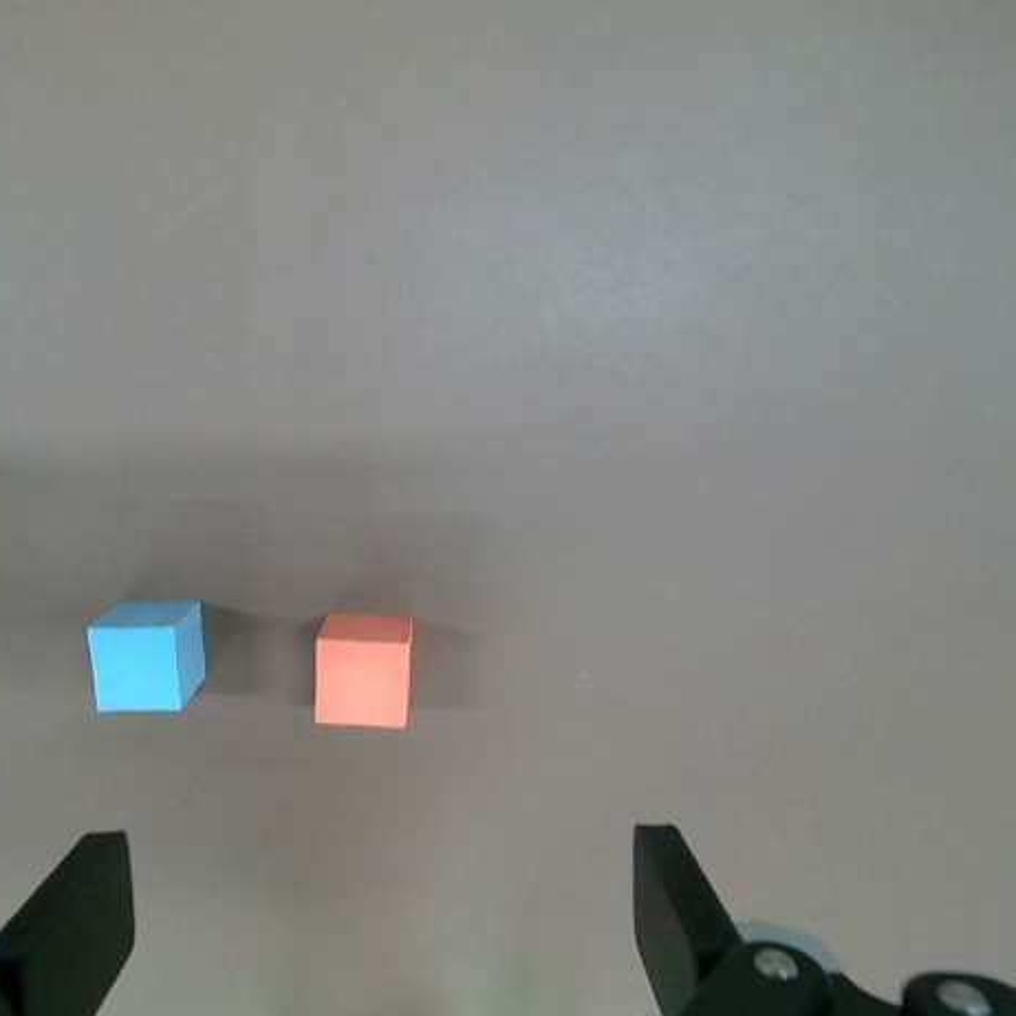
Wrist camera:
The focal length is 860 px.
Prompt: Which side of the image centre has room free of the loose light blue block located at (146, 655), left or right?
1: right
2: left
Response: 1: right

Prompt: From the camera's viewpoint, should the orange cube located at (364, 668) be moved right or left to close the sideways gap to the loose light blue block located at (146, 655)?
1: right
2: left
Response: 2: left

